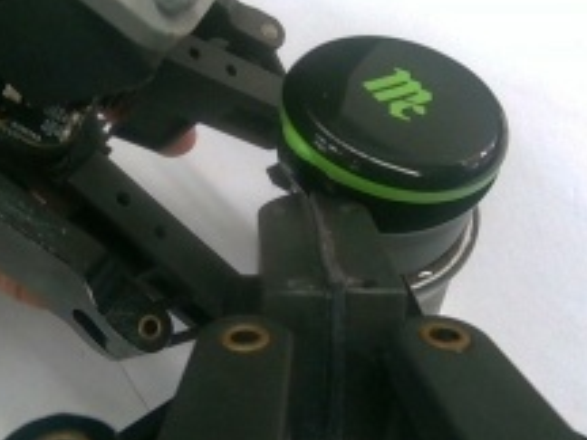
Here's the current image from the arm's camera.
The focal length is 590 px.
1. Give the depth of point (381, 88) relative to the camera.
That's 10.3 cm.
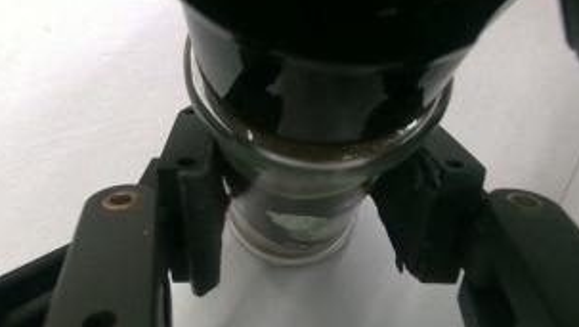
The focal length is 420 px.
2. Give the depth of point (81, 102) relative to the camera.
That's 14.5 cm.
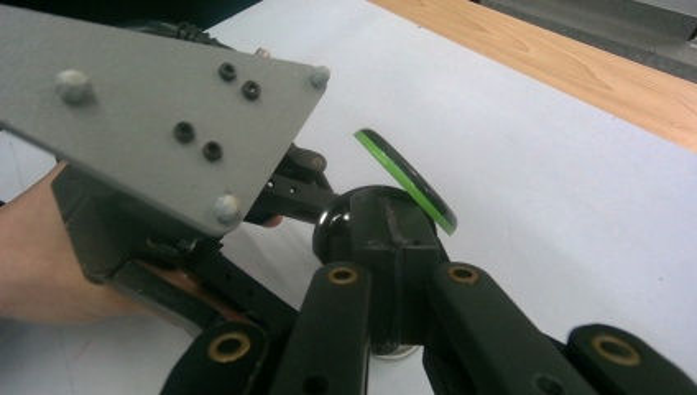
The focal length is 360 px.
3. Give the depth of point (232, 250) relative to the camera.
That's 24.1 cm.
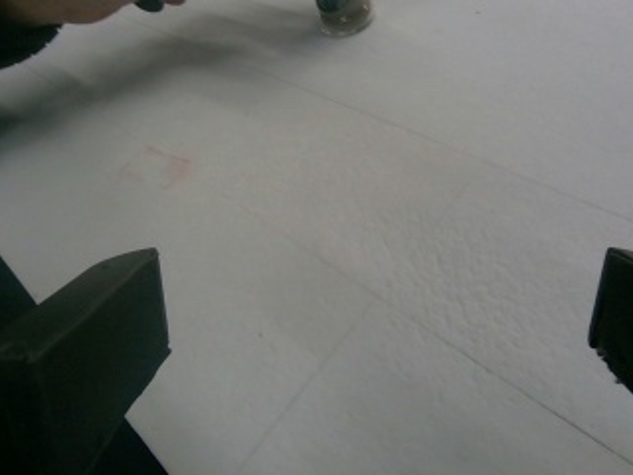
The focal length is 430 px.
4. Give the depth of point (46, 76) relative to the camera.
That's 38.1 cm.
